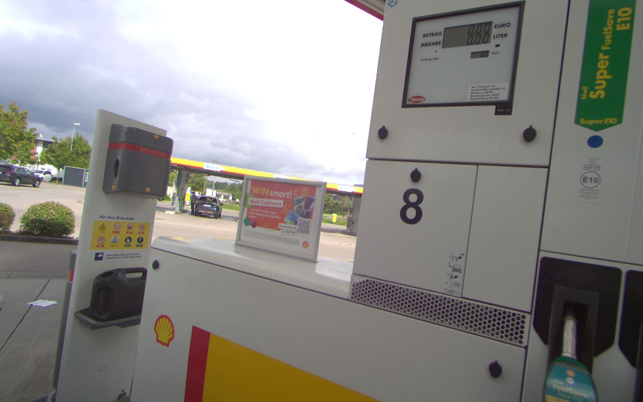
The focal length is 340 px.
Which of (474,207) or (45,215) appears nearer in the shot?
(45,215)

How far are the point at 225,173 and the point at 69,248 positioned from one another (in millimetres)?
21090

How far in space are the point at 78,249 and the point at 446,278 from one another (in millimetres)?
9918

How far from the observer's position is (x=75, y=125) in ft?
155

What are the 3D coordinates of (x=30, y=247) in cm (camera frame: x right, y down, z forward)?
(-608, 94, 711)

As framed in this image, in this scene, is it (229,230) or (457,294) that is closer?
(457,294)

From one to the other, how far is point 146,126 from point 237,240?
12.9 metres

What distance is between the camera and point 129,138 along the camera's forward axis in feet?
6.02

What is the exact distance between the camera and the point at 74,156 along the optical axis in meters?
45.7

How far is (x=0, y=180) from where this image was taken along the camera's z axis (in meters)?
27.8

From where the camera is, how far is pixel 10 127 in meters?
32.5

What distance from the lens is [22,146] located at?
33.4m

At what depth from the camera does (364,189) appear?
26147 mm

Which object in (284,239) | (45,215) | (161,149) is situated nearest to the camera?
(161,149)

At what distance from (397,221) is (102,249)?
72.8 feet

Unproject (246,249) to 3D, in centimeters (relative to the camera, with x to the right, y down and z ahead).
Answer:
(-277, 173, 1250)

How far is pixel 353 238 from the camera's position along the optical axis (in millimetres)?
24648

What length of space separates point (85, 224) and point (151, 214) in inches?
535

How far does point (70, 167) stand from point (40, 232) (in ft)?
147

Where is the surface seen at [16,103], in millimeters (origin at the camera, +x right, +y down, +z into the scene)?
(-30041, -9211, 33916)

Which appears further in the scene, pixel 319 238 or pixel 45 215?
pixel 319 238

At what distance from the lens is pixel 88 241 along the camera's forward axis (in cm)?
973

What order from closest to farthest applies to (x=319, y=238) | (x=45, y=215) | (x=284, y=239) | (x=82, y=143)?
(x=45, y=215)
(x=284, y=239)
(x=319, y=238)
(x=82, y=143)
